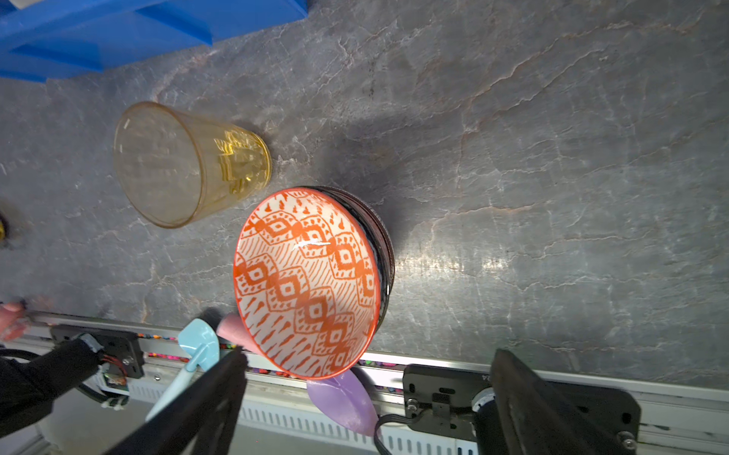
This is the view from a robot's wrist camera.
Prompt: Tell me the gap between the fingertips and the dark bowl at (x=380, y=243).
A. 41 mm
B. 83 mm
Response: B

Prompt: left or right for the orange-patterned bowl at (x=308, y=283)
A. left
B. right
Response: A

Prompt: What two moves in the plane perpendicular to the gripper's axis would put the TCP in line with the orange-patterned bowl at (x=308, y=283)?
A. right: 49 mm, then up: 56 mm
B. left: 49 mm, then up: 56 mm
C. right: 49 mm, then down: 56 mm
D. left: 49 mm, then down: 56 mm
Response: D

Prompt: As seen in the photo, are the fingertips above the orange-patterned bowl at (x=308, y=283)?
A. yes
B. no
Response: B

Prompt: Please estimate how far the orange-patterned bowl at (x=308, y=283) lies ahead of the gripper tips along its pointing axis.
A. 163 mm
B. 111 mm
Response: B

